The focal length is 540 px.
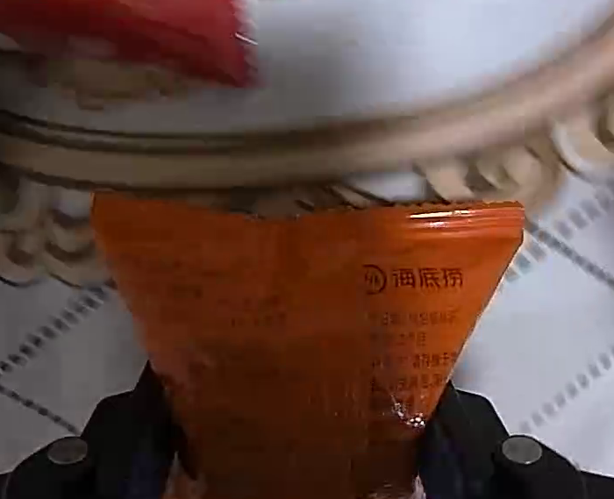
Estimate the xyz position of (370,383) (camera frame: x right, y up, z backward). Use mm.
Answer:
(11, -23, -89)

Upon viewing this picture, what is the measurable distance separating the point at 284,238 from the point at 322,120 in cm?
3.6

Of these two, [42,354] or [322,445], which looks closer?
[322,445]

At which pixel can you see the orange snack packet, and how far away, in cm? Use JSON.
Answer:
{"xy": [304, 338], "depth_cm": 8.8}

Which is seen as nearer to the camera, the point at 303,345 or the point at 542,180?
the point at 303,345

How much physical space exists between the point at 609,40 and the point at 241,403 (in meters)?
0.113

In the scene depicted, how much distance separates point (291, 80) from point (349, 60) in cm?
1.3

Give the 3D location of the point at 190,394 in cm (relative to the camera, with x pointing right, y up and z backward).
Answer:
(-1.9, -2.5, -8.8)

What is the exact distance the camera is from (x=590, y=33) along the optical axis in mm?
107

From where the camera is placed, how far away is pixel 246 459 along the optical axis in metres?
0.090

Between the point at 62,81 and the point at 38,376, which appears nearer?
the point at 62,81

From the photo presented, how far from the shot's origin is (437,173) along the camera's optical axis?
11.7cm

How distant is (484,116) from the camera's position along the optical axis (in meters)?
0.113

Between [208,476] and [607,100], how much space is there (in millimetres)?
120

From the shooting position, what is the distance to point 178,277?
8.7cm

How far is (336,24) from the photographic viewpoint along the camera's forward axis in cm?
10.4

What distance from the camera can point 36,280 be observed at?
11.9cm

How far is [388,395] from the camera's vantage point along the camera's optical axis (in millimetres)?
89
